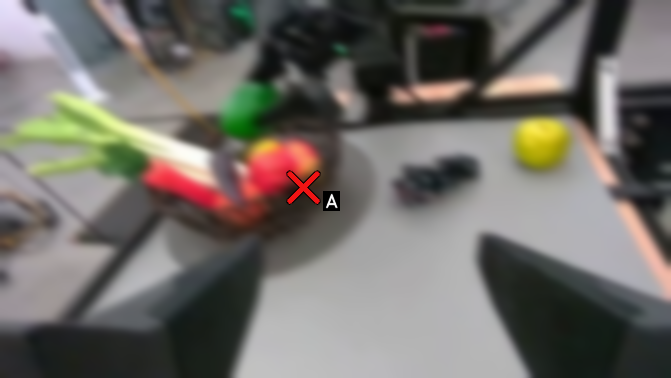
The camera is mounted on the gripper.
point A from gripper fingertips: 13.4 inches
